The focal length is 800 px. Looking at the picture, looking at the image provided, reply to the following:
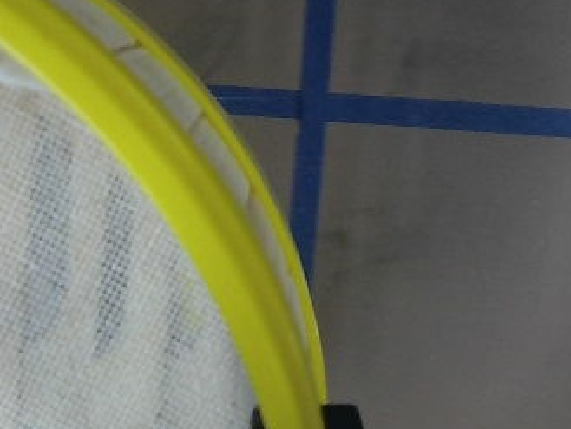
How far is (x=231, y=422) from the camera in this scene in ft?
0.505

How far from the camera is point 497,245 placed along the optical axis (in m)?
0.293

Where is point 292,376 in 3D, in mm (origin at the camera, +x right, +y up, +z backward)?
(1, -24, -121)

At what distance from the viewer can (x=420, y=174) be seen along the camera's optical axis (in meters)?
0.284

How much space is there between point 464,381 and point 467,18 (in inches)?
5.25

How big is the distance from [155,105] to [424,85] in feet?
0.585

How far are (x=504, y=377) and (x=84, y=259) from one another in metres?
0.205

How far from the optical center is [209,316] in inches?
5.85

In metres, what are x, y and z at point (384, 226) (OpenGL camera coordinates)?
(0.035, -0.004, -0.289)

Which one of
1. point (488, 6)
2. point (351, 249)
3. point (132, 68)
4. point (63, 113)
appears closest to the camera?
point (132, 68)

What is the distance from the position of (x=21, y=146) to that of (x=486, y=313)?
0.673 feet

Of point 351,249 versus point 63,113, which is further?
point 351,249

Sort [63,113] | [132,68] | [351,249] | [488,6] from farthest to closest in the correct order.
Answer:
[351,249], [488,6], [63,113], [132,68]

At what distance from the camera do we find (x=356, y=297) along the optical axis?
0.971ft

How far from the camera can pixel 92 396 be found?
0.511ft

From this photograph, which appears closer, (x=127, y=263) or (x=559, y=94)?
(x=127, y=263)

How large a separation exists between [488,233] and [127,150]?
205 mm

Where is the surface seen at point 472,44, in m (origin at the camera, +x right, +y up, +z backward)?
(0.064, 0.058, -0.273)

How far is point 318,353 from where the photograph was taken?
6.71 inches

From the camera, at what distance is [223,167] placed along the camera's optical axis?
0.404 ft

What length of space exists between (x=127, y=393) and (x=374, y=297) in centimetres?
15.4

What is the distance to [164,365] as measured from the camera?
15.3 centimetres

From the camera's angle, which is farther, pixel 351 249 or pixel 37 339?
pixel 351 249
